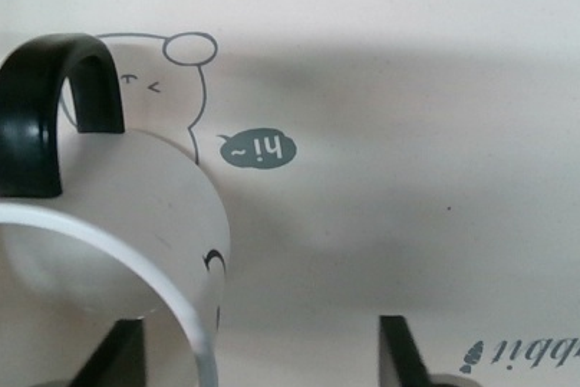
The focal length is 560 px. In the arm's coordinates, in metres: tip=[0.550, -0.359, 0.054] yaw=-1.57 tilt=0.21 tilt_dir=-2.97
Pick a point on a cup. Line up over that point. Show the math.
Cup: at (35, 313)
Spot straight below the gripper: (265, 247)
Offset right in the image ≈ -0.089 m
Offset up in the image ≈ -0.018 m
Image right, in the arm's axes = (cos(yaw), sin(yaw)) = (cos(-1.57), sin(-1.57)) = (0.001, -1.000)
Image up, in the arm's axes = (-sin(yaw), cos(yaw)) = (1.000, 0.001)
Move = offset right × image right + offset up × image up = -0.089 × (0.001, -1.000) + (-0.018) × (1.000, 0.001) = (-0.018, 0.089) m
Goal = tip + move = (0.550, -0.359) + (-0.018, 0.089) = (0.532, -0.270) m
Length of the move = √((-0.018)² + 0.089²) = 0.091 m
Lined up already (within 0.02 m)? 0.091 ≥ 0.02, so no
